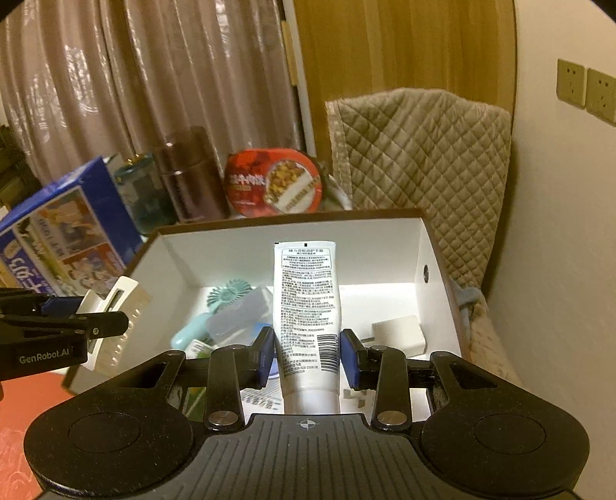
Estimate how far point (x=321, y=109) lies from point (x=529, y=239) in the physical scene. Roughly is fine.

58cm

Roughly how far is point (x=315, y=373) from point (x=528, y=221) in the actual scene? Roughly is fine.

71cm

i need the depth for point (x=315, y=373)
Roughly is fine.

13cm

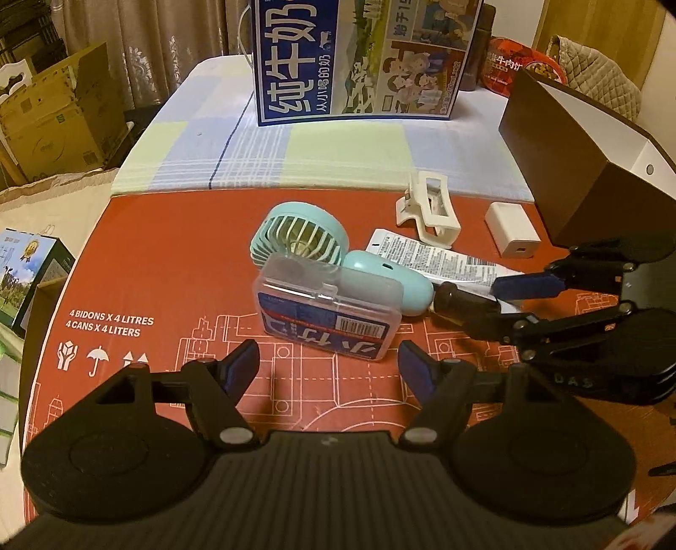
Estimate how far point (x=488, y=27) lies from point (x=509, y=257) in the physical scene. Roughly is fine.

46cm

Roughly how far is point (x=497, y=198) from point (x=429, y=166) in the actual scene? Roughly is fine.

9cm

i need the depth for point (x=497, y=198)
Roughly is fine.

32cm

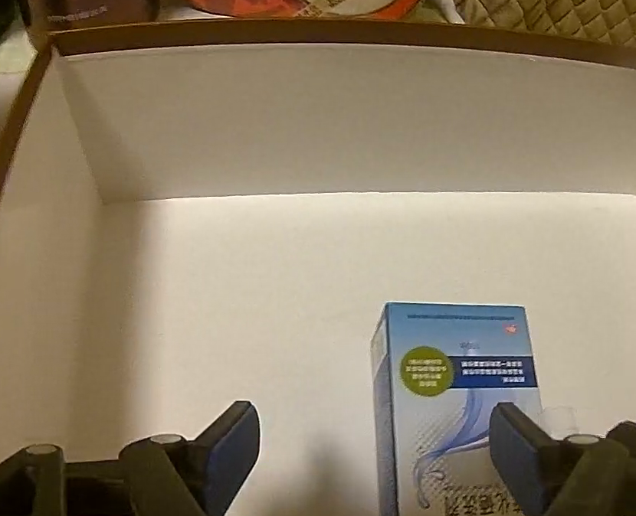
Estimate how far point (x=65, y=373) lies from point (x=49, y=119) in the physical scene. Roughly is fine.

11cm

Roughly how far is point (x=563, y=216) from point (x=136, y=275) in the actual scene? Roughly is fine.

25cm

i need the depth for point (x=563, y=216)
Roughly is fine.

32cm

